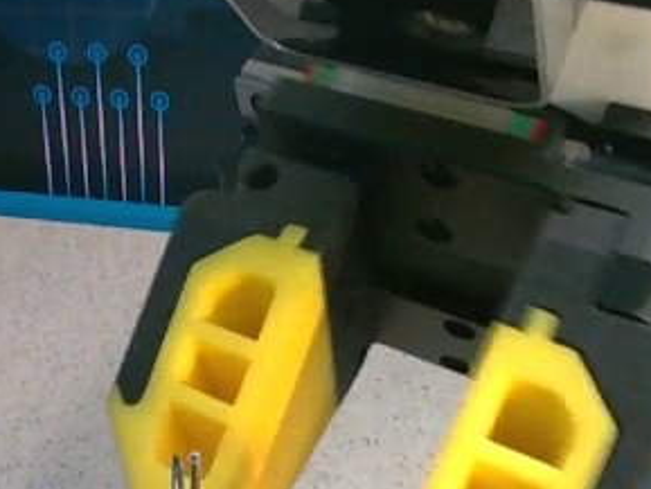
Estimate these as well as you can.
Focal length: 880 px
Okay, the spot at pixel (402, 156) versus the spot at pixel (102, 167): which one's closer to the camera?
The spot at pixel (402, 156), it seems.
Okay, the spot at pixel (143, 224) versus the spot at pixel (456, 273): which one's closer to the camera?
The spot at pixel (456, 273), it seems.
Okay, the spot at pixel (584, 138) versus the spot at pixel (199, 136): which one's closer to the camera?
The spot at pixel (584, 138), it seems.
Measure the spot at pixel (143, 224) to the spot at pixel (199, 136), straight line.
Looks like 9.1 cm.
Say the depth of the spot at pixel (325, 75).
15.7 cm from the camera.
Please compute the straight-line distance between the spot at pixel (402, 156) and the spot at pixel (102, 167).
They're about 67.1 cm apart.
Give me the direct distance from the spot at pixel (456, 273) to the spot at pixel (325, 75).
Roughly 4.2 cm in a straight line.
